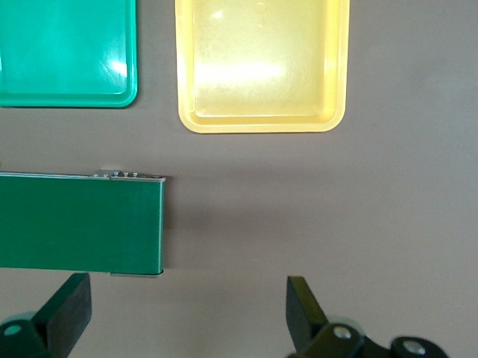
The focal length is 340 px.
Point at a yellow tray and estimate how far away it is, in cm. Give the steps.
Position in the image: (263, 36)
Edge pixels: (177, 43), (347, 43)
Size in the image = 347 - 177 = 170 px
Real size: about 26.6 cm
Depth = focal length * real size / size in the image = 340 * 26.6 / 170 = 53.2 cm
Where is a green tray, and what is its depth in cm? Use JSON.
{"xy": [56, 28], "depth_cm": 53.3}
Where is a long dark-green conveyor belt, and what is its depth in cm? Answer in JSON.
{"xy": [39, 222], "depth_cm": 51.1}
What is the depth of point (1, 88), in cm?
54.4
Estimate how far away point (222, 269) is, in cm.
59.5
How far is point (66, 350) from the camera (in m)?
0.127
